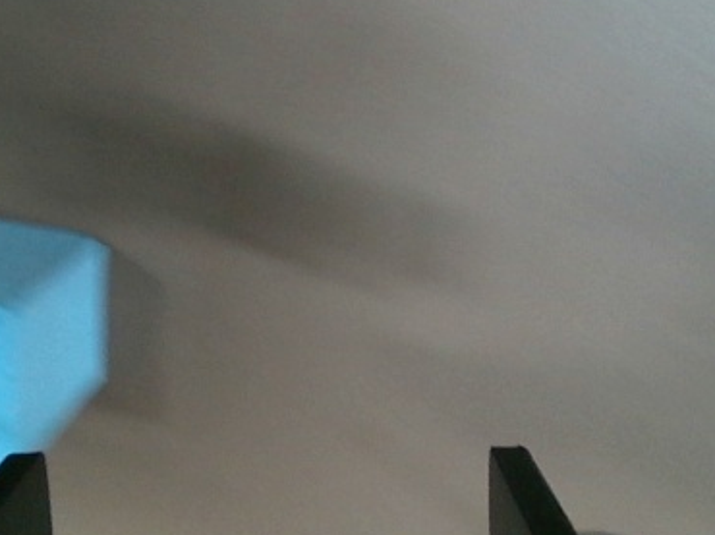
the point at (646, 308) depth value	278 millimeters
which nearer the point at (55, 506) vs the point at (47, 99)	The point at (47, 99)
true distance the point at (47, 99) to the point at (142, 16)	49 millimeters
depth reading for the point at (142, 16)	253 millimeters
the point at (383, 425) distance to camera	310 millimeters
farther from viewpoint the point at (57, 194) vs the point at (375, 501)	The point at (375, 501)
